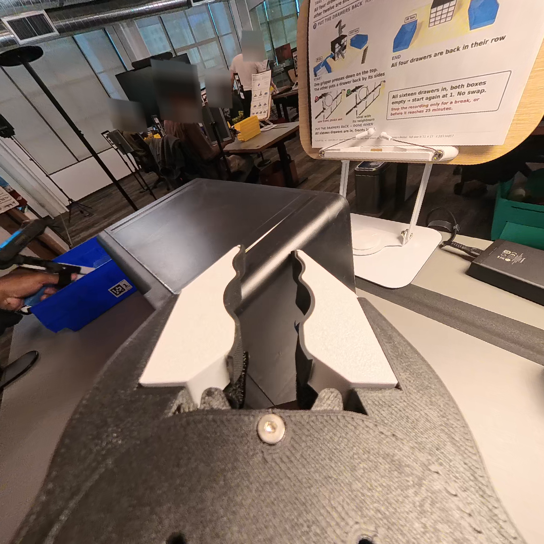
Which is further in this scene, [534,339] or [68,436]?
[534,339]

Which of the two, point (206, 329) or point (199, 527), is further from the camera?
point (206, 329)

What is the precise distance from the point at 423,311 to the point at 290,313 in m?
0.246

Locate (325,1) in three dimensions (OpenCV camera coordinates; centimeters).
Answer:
(7.7, -38.7, 32.6)

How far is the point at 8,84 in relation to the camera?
4589 mm

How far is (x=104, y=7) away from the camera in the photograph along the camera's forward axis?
4636 millimetres

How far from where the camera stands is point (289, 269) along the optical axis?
0.515ft

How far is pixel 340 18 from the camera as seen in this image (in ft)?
1.045

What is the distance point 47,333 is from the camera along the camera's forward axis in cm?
54.3

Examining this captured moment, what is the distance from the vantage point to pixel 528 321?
0.899ft

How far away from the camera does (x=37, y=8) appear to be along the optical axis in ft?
11.177

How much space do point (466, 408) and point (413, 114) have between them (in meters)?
0.358

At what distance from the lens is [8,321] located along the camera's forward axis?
467 mm

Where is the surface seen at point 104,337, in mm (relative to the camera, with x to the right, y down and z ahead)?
(-347, 137, 473)

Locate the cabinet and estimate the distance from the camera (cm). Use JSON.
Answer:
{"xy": [206, 229], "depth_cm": 20.8}

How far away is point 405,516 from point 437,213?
6.917 ft

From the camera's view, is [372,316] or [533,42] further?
[533,42]

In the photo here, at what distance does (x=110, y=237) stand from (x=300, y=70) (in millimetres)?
418
